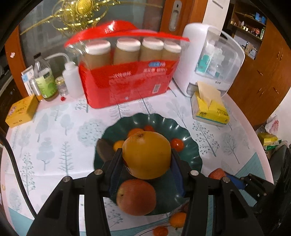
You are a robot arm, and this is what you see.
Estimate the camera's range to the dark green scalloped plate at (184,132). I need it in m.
The camera is 0.281 meters from the dark green scalloped plate at (184,132).
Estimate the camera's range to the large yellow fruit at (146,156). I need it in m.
The camera is 0.093 meters from the large yellow fruit at (146,156).
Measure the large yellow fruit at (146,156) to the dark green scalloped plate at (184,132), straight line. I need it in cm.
~21.3 centimeters
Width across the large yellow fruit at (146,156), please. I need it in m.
Around 0.048 meters across.
